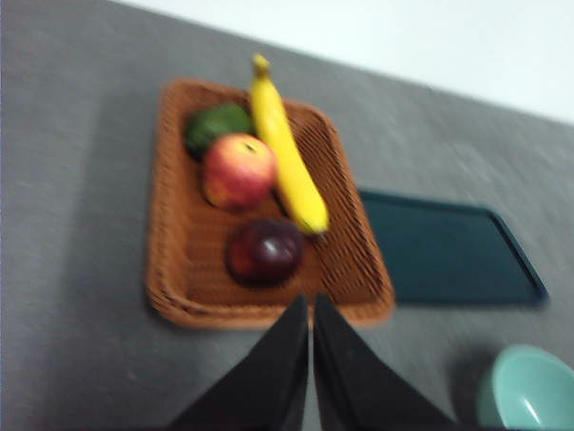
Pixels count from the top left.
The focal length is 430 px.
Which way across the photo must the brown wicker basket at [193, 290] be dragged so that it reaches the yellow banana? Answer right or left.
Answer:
right
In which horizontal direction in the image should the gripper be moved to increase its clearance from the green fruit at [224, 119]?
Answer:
right
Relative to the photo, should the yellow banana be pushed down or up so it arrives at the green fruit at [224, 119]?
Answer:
up
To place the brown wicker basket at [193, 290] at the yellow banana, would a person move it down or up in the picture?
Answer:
up
